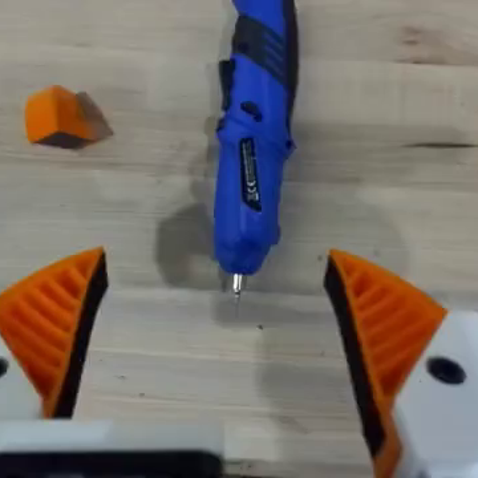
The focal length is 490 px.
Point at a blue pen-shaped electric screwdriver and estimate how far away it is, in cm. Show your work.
Position in the image: (258, 73)
Edges: (220, 146), (292, 149)
Size in the image = √((292 − 220)² + (149 − 146)²) = 72 px
Physical size ≈ 5.1 cm
Depth = focal length × physical size / size in the image = 490 × 5.1 / 72 = 34.7 cm
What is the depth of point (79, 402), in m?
0.400
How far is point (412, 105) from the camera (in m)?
0.363
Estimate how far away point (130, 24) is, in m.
0.362
